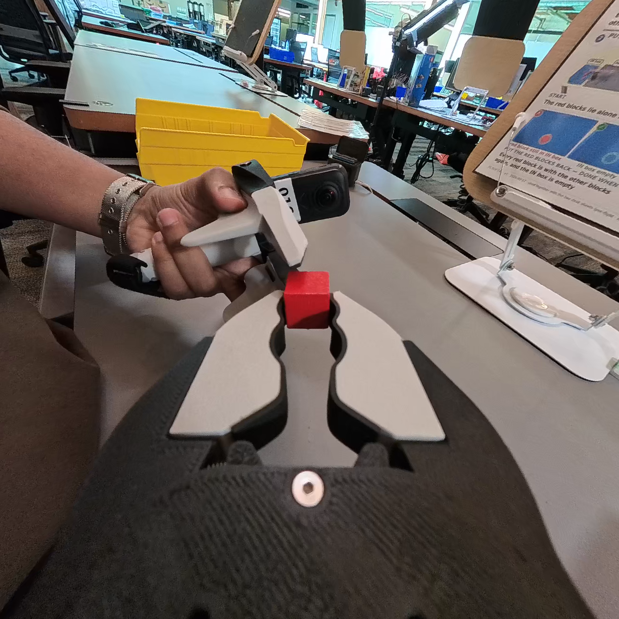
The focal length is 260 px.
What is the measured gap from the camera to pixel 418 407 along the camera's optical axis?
7.2 cm

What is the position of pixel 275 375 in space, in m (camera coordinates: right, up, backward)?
(-0.011, -0.020, -0.080)

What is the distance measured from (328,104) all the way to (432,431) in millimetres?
3338

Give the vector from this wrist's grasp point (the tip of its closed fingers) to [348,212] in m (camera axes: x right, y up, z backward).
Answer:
(0.081, 0.193, -0.394)

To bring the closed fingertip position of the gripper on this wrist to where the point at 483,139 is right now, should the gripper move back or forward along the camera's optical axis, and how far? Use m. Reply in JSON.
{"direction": "forward", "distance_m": 0.193}

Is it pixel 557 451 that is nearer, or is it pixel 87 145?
pixel 557 451

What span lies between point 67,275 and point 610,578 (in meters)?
0.88

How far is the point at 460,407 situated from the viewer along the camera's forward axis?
0.07m

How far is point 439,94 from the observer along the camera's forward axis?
387.6 cm

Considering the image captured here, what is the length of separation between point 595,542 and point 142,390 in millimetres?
367

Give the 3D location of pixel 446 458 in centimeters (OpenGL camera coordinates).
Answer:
(3.2, -3.4, -6.0)

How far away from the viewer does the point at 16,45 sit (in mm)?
2597

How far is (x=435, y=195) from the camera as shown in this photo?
2.91m

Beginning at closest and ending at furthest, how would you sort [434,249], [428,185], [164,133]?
[164,133]
[434,249]
[428,185]

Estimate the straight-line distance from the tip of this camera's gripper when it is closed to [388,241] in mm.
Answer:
382

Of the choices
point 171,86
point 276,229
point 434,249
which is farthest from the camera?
point 171,86

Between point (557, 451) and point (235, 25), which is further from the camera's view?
point (235, 25)

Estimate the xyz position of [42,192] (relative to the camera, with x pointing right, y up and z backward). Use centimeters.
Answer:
(-22.4, 9.8, -21.7)

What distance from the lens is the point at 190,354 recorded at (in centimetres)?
8.7

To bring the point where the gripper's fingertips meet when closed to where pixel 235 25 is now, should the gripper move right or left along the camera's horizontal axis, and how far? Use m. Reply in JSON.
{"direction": "left", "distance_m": 0.297}

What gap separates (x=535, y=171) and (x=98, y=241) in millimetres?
536

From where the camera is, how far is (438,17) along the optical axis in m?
1.50

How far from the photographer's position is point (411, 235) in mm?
513

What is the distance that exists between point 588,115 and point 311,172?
0.983 feet

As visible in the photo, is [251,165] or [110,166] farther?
[110,166]

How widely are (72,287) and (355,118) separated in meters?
2.60

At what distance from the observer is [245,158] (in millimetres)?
470
